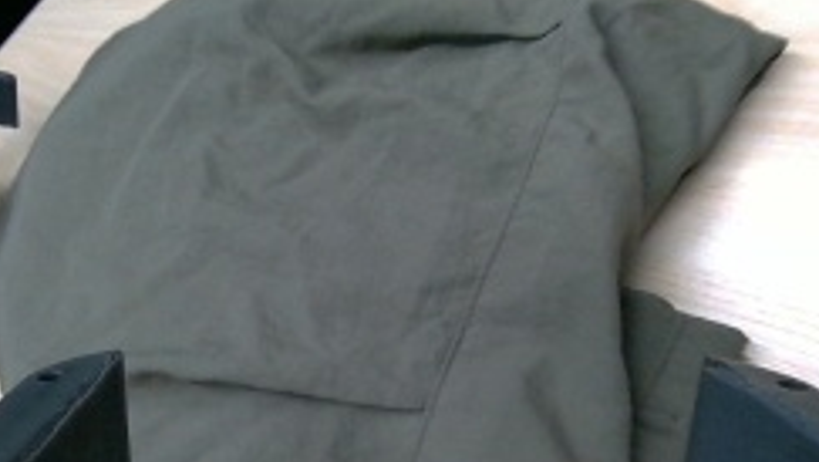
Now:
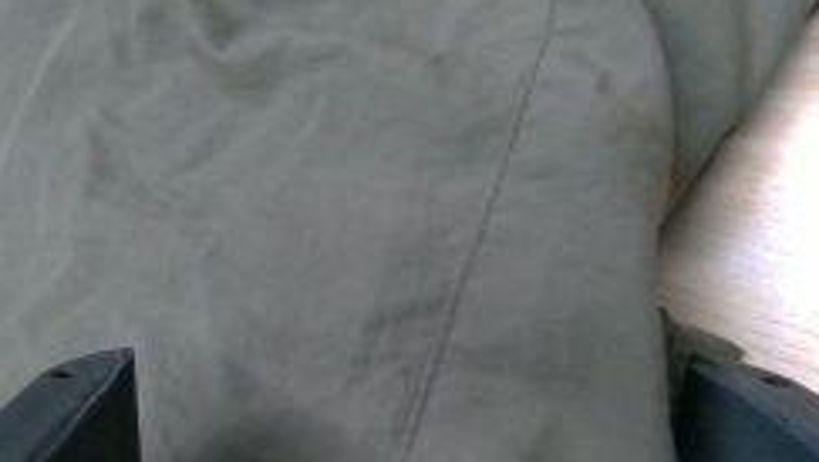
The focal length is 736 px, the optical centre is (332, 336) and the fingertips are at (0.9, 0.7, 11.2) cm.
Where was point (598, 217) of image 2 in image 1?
[581, 221]
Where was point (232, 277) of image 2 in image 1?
[319, 256]
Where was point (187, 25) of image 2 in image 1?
[287, 78]
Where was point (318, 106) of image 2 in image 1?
[387, 141]
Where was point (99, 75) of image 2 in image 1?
[214, 113]
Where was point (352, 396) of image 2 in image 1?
[406, 339]
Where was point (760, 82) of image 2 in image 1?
[710, 135]
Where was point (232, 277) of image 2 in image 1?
[319, 256]
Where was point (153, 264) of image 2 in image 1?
[257, 247]
